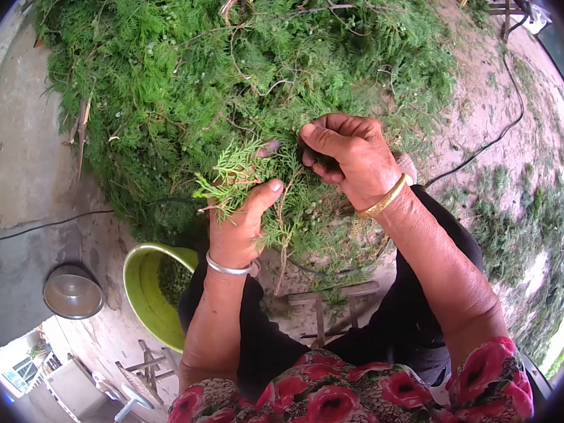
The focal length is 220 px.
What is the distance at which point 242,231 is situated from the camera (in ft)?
0.67

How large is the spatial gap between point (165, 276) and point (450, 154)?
1174 millimetres

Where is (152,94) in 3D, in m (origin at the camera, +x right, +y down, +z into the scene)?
(-0.312, -0.278, 0.396)

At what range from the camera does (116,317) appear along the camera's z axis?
970mm

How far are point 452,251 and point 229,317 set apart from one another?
0.27 m

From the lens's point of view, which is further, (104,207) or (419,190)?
(104,207)

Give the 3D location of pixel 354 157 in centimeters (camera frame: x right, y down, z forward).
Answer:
(5.9, -4.3, 16.5)

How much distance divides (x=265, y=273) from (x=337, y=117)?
0.63 meters

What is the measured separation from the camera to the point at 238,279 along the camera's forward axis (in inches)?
9.61

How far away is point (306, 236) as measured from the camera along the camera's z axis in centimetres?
67.5

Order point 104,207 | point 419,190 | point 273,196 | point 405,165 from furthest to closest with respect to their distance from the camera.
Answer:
point 104,207, point 405,165, point 419,190, point 273,196

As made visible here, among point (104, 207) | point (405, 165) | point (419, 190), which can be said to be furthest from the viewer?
point (104, 207)

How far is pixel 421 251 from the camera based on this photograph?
17.9 centimetres

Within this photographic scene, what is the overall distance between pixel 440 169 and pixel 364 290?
48.7cm

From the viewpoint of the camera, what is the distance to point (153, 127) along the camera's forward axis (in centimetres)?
43.6

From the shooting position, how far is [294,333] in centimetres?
75.1

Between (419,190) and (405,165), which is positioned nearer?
(419,190)

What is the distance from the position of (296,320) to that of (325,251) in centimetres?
29.2

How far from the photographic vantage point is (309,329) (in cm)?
74.5

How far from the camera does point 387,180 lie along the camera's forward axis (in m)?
0.17

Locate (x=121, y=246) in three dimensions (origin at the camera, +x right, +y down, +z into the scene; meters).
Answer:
(-0.799, 0.183, 0.854)

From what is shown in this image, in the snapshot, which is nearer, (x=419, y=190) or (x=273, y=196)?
(x=273, y=196)

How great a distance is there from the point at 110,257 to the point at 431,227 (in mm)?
1295
